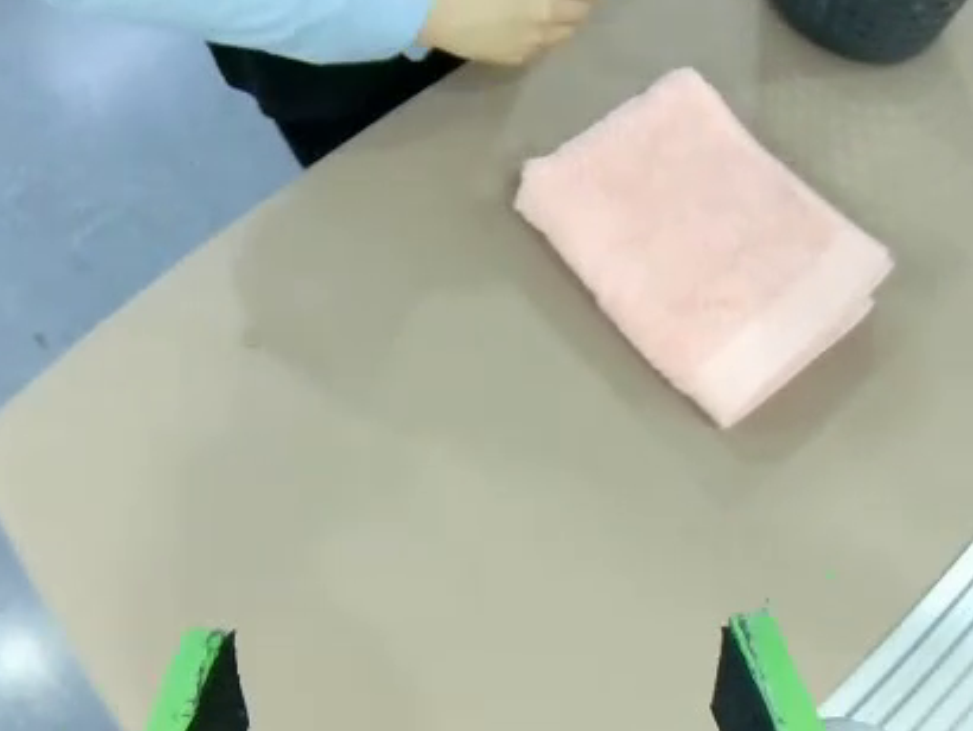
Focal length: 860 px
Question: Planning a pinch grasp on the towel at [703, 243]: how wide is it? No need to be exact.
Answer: ~10 inches

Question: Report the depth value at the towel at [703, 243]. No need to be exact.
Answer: ~24 inches

